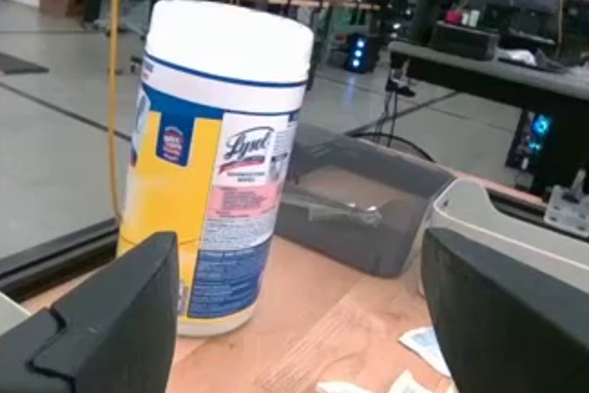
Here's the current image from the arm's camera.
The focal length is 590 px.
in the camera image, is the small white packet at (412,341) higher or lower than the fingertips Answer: In the camera image, the small white packet at (412,341) appears lower than the fingertips.
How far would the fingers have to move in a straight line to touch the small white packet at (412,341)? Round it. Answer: Around 37 centimetres to the small white packet at (412,341).
